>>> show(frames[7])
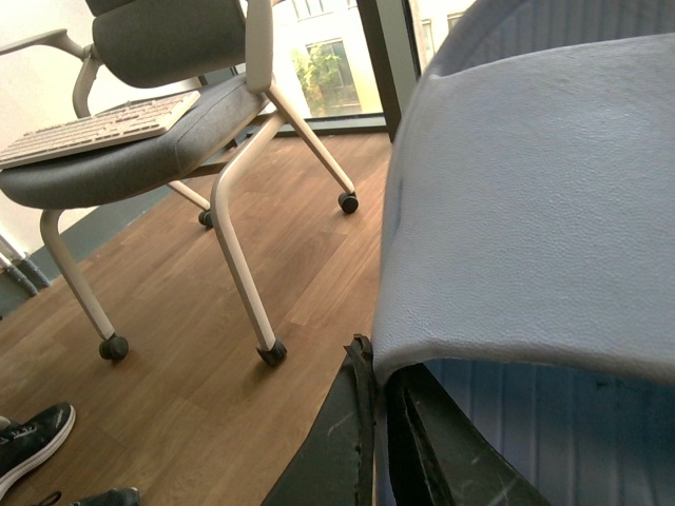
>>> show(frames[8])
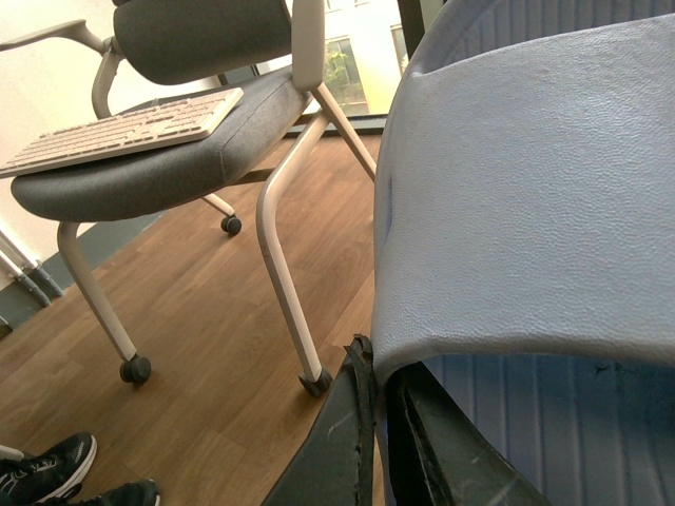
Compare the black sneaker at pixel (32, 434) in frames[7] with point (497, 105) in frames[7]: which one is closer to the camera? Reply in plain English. Point (497, 105) in frames[7] is in front.
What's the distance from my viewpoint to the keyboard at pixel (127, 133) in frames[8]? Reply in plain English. Somewhere near 62.9 cm.
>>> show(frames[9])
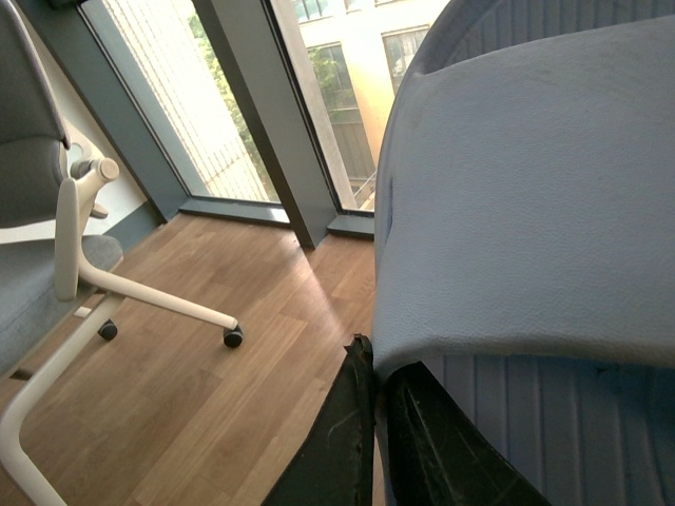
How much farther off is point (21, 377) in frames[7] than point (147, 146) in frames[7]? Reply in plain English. Close to 47.4 cm.
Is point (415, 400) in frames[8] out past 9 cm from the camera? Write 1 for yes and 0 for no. 0
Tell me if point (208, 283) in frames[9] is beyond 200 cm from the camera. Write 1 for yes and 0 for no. 0
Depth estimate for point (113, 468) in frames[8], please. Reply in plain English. 78.5 cm from the camera.
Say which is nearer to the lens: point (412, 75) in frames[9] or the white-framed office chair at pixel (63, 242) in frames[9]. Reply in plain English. Point (412, 75) in frames[9] is closest.
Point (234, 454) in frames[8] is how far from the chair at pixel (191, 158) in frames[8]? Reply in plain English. I get 50.1 cm.
